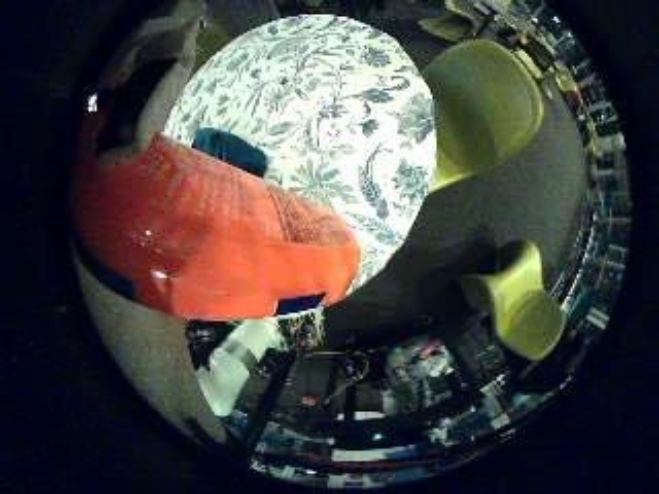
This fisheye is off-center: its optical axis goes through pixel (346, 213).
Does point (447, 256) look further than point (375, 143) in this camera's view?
Yes

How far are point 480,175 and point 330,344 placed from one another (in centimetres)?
191.6

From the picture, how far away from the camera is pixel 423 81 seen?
264mm

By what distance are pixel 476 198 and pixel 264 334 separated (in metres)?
1.476

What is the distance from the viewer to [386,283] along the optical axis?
105.8 centimetres

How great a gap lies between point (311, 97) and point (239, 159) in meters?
0.191

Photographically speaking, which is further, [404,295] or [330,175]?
[404,295]

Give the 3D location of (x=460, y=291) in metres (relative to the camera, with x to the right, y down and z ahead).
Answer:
(0.922, 0.711, 1.019)

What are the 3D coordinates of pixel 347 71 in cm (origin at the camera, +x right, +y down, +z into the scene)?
(-0.7, -29.9, 27.4)

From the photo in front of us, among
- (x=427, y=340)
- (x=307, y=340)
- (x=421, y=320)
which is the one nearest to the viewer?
(x=307, y=340)

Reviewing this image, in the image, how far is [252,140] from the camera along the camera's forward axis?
287mm

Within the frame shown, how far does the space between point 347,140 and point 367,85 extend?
137 mm

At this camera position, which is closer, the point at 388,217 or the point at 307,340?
the point at 388,217

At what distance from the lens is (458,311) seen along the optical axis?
1.014m

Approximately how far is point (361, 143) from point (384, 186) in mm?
90

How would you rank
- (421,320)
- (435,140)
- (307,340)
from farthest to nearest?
(421,320), (307,340), (435,140)

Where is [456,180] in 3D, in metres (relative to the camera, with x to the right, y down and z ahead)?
(0.440, -0.108, 0.564)

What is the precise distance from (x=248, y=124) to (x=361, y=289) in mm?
1160

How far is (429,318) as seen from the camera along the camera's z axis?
1.035 m

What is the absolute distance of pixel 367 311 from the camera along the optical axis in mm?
1064

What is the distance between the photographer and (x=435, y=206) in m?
1.039

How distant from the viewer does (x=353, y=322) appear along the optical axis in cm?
107.0

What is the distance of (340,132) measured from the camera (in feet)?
0.907
